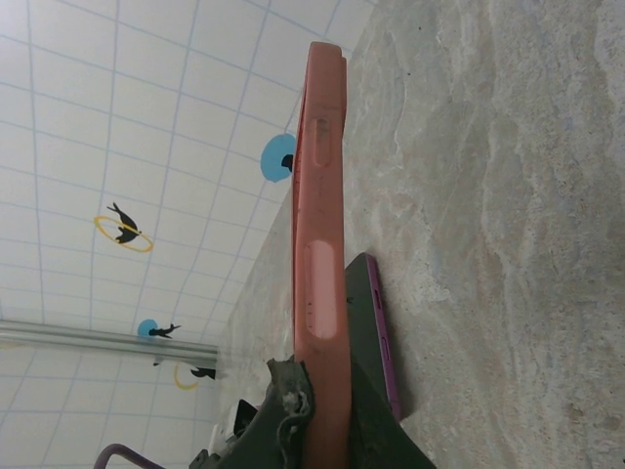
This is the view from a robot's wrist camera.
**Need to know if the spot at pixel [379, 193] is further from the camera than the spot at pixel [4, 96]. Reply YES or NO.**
NO

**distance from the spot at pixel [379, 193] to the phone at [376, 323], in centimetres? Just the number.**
11.9

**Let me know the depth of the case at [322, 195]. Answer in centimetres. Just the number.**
8.9

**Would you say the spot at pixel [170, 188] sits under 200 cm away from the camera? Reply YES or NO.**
YES

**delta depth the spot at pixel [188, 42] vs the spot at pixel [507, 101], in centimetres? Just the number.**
25.6

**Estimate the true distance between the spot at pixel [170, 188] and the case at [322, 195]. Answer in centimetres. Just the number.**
58.5

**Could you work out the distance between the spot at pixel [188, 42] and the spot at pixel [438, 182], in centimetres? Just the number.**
38.3

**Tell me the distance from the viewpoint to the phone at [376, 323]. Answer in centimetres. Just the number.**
26.9

